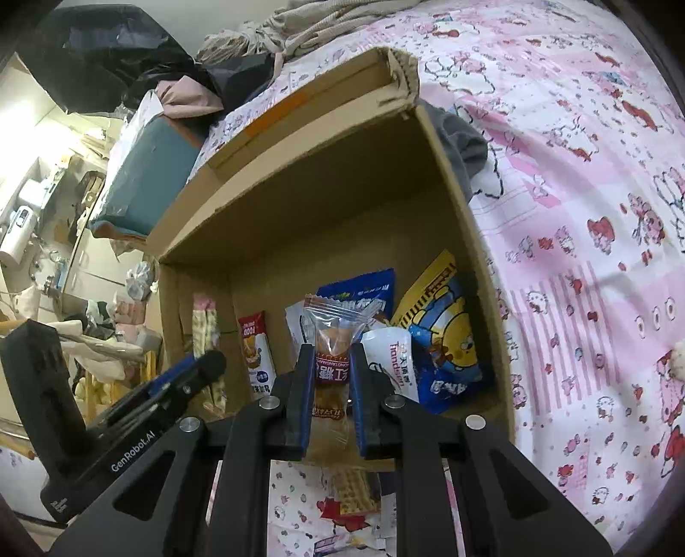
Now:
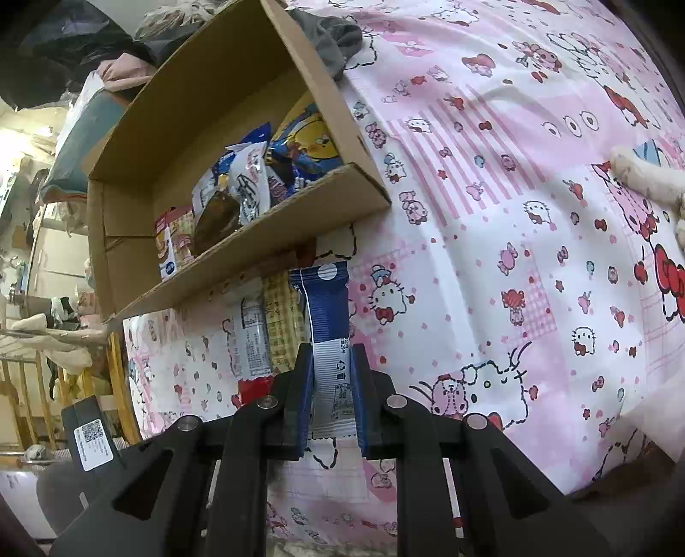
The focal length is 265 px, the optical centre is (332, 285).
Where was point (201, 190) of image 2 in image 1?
[299, 315]
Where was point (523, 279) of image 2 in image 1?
[577, 457]
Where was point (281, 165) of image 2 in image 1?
[418, 354]
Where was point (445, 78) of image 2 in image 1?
[571, 248]
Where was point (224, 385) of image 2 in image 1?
[311, 492]
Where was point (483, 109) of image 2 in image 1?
[595, 296]
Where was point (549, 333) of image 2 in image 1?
[579, 490]
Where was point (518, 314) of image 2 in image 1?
[564, 479]
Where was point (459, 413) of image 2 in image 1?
hidden
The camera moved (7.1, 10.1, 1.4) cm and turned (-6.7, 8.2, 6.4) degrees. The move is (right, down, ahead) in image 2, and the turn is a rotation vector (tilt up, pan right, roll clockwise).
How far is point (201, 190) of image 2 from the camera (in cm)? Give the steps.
Same point in image 1: (299, 315)
Lens distortion: too large to triangulate
Depth by eye ≈ 23.4 cm
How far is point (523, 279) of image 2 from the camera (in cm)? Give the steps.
Same point in image 1: (577, 457)
Lens distortion: too large to triangulate
Depth by eye ≈ 12.5 cm
